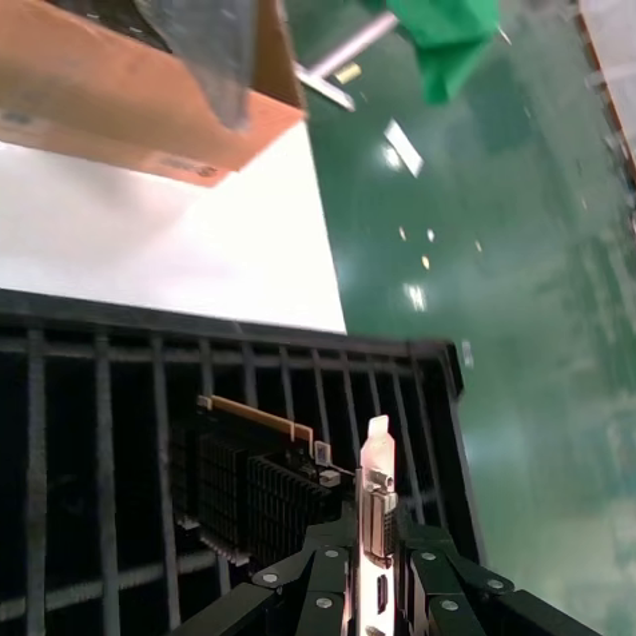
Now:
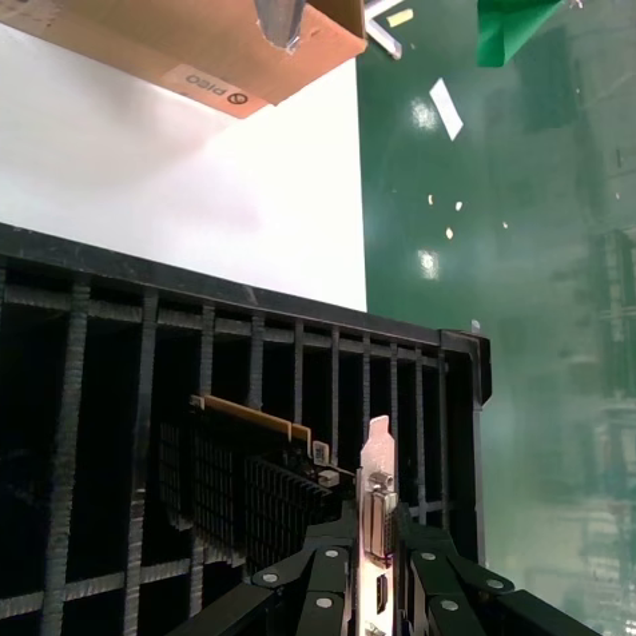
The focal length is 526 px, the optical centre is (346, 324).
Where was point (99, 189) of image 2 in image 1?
[100, 263]
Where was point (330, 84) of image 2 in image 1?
[285, 147]
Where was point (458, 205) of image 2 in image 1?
[431, 234]
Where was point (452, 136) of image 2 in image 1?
[414, 172]
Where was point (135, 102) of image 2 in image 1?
[121, 187]
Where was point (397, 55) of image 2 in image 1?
[352, 108]
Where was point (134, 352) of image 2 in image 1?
[148, 385]
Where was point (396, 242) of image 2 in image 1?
[377, 279]
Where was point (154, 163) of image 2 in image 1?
[143, 236]
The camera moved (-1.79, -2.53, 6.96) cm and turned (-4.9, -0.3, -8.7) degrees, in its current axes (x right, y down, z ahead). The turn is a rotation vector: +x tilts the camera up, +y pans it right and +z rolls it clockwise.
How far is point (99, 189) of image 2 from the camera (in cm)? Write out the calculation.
Same point in image 1: (100, 263)
Lens distortion: small
Without the rotation = (100, 263) rotated by (4.9, 0.3, 8.7) degrees = (115, 180)
Parallax in x = 115 - 99 = 16 px
Pixels from centre = 115 - 346 = -231 px
Depth = (focal length * move right - pixels from centre * move ahead) / parallax = (526 * (-1.79) - (-231) * 6.96) / 16 = (-941.54 - (-1607.76)) / 16 = 666.22 / 16 = 41.6 cm
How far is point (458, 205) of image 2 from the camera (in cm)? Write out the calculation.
Same point in image 1: (431, 234)
Lens distortion: small
Without the rotation = (431, 234) rotated by (4.9, 0.3, 8.7) degrees = (452, 201)
Parallax in x = 452 - 458 = -6 px, too small to triangulate
Depth ≈ 248.2 cm
